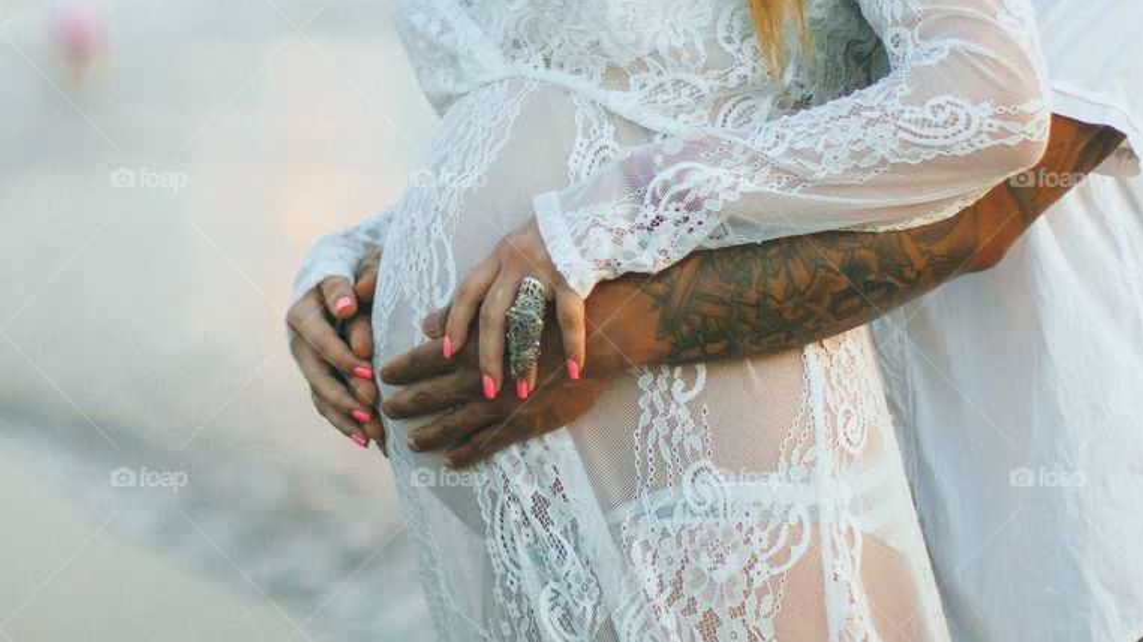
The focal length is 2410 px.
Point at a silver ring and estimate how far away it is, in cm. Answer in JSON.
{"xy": [525, 326], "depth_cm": 138.3}
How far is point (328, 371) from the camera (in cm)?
160.6
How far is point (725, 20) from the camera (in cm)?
144.2
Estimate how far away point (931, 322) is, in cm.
161.2
